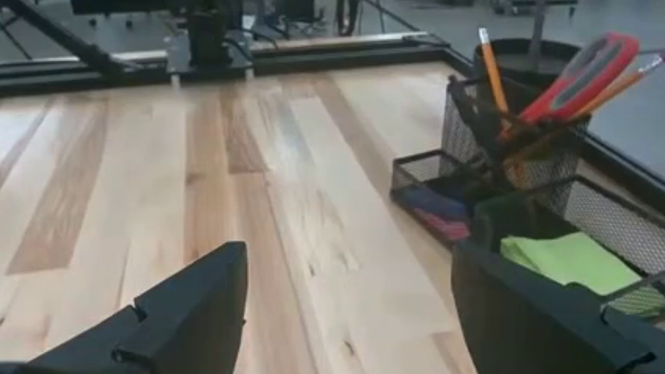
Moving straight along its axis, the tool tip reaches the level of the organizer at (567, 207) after 286 mm.
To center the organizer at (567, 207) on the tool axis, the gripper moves 206 mm right and 116 mm down.
